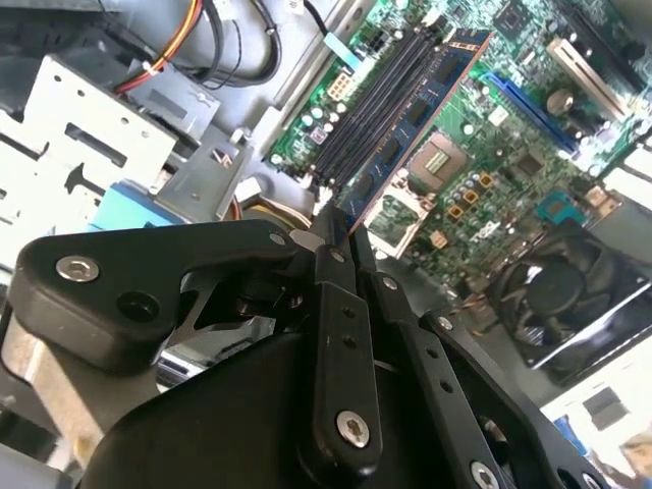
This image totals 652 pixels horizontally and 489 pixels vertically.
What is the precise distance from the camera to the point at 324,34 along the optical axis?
290mm

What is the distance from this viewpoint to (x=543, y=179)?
0.356 meters

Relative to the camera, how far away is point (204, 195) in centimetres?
24.0

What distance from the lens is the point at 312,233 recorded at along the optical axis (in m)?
0.136

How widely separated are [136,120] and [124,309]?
0.471ft

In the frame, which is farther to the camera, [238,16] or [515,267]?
[515,267]

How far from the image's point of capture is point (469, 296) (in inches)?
15.10

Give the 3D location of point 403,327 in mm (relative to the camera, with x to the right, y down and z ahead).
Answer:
(19, 20, 96)

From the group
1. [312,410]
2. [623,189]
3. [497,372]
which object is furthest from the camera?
[623,189]

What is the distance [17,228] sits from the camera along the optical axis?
20.7cm

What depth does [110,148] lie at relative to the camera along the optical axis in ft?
0.621

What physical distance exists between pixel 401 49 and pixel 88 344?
0.979ft

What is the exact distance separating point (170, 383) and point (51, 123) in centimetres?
16.0

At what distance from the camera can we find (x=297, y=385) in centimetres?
7.5

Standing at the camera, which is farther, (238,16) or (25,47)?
(238,16)

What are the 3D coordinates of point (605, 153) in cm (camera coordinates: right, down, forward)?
(24.3, -7.8, 34.5)

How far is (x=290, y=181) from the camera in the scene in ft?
1.190

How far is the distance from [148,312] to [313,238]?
7.0cm

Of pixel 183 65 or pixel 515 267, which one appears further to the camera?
pixel 515 267

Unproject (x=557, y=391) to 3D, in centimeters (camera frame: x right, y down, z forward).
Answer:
(15.7, 10.0, 26.9)

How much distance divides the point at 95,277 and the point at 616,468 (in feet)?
1.625

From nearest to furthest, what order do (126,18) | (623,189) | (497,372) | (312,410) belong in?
(312,410) < (497,372) < (126,18) < (623,189)

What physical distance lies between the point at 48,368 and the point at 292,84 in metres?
0.302
